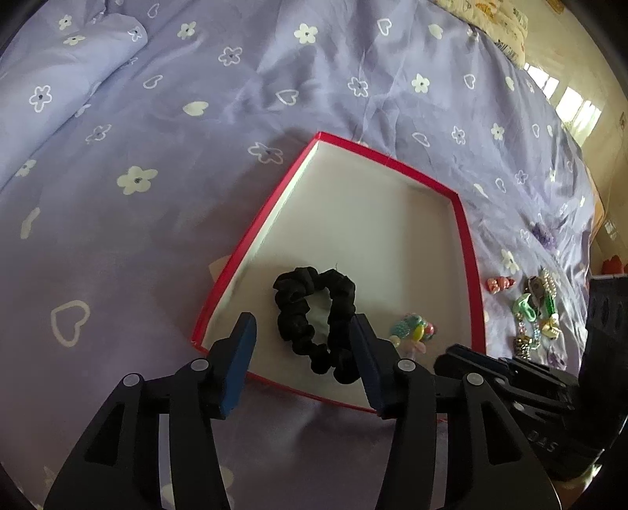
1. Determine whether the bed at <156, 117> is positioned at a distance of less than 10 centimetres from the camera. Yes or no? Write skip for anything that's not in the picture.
No
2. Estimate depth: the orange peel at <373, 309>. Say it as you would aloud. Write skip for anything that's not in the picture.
skip
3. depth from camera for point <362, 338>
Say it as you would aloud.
Ten centimetres
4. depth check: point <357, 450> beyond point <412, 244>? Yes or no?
No
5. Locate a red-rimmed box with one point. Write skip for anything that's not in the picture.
<466, 255>
